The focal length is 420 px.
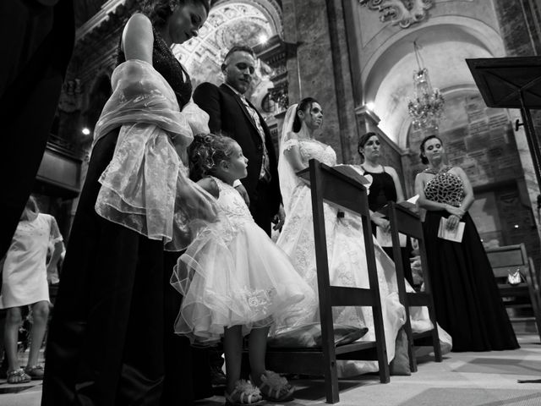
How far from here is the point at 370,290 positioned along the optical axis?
2.31 metres

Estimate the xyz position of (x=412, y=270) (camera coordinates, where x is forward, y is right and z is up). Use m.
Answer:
(4.75, 1.63, -0.77)

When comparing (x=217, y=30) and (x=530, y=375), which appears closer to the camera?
(x=530, y=375)

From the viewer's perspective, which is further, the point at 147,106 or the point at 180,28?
the point at 180,28

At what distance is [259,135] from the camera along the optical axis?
8.91ft

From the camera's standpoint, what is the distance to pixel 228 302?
158cm

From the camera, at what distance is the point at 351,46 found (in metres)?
7.41

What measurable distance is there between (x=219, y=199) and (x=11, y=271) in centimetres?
280

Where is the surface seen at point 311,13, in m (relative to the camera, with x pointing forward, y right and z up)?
(7.74, 0.76, 3.52)

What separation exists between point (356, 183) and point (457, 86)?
8.71 meters

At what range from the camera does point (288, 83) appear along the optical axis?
7.71 metres

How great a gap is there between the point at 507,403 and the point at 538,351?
222cm

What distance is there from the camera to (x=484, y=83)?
234 cm

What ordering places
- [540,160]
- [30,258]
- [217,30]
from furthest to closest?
[217,30]
[30,258]
[540,160]

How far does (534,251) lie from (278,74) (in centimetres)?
589

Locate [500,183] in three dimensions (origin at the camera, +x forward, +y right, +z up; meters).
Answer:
(8.89, 4.91, 0.41)

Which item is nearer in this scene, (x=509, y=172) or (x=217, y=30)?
(x=509, y=172)

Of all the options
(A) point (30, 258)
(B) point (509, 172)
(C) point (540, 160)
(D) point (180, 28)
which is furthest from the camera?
(B) point (509, 172)

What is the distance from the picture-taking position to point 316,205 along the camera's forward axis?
2.11 m

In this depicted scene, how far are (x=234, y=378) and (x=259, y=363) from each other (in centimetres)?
14

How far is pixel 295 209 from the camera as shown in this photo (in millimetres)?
2992

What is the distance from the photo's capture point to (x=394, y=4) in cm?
712

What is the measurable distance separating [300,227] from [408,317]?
0.91 metres
